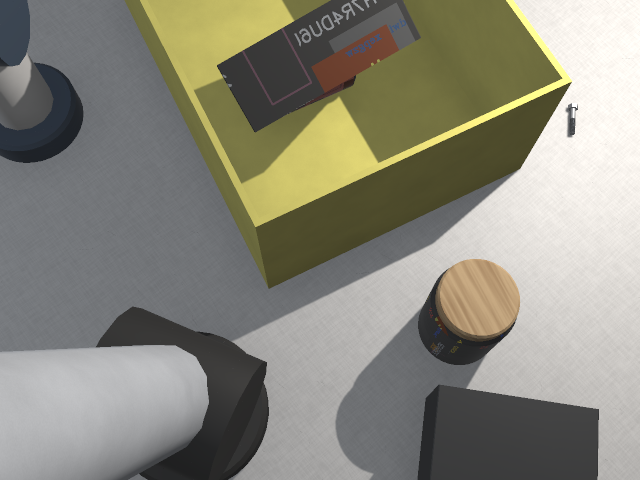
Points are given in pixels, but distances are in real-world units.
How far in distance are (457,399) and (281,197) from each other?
283mm

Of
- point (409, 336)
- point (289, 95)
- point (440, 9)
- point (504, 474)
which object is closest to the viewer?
point (504, 474)

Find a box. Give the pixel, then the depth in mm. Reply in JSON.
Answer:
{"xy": [315, 56], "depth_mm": 637}

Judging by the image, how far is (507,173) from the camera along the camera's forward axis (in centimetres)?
77.1

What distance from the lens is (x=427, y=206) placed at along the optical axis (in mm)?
739

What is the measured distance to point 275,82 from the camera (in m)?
0.64

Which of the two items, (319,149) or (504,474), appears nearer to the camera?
(504,474)

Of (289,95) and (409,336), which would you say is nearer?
(289,95)

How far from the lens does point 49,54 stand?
2.715 ft

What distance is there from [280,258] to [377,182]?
0.394 ft

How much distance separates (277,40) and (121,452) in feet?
1.29

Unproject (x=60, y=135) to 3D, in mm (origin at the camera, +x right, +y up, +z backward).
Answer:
(-273, 110, -759)

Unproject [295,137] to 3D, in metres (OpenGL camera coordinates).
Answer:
(-0.027, 0.112, -0.788)

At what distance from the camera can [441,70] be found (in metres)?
0.82

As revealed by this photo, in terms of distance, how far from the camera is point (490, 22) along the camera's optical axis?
27.21 inches

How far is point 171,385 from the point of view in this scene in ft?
1.49

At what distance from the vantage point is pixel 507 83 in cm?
71.2

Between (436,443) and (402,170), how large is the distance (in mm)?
230
